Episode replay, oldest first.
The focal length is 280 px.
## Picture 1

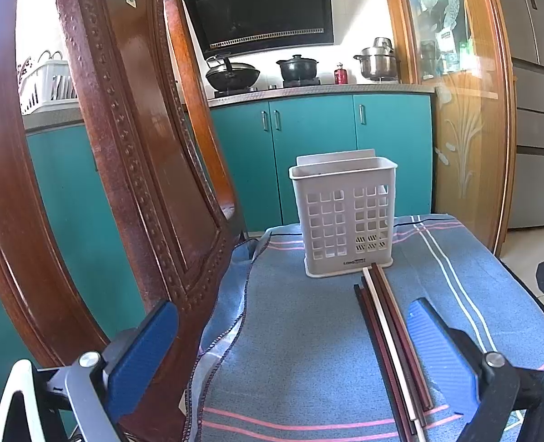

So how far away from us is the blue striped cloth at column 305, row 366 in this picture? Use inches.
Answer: Around 9.9in
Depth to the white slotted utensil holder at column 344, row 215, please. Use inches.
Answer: Around 14.5in
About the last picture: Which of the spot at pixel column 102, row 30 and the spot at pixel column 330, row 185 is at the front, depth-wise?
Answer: The spot at pixel column 102, row 30
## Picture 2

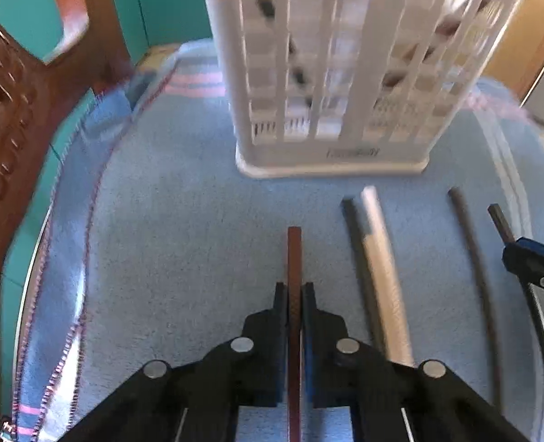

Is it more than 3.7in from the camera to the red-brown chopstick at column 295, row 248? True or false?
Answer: True
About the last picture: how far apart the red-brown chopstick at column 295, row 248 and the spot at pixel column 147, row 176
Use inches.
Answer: Around 3.8in
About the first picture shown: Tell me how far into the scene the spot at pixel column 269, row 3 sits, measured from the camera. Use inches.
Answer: Around 53.4in
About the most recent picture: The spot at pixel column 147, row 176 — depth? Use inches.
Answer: Around 6.1in
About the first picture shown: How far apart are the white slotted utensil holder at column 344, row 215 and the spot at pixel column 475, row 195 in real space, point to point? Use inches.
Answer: Around 36.4in
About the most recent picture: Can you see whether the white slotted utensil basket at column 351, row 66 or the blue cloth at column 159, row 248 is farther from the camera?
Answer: The blue cloth
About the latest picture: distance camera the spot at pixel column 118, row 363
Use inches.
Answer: Around 4.2in
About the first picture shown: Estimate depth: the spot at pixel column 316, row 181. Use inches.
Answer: Around 13.8in
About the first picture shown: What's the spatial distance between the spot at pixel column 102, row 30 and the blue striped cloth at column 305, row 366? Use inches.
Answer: Around 14.9in
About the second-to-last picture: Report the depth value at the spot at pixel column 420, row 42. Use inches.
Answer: Around 47.8in
